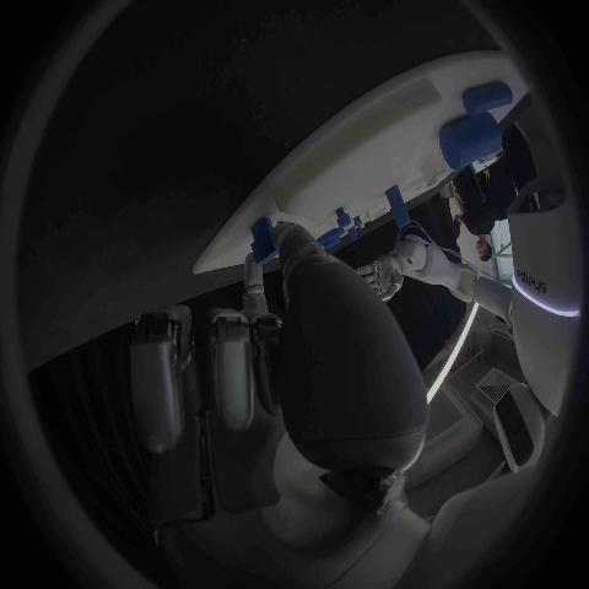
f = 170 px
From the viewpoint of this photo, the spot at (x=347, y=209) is 157 mm away.
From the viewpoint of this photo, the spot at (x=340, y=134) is 66 mm away.
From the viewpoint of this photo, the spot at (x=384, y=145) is 67 mm away.
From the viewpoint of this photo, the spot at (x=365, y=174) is 95 mm away.
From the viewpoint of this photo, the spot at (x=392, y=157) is 82 mm away.
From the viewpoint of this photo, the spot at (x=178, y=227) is 88 mm away.
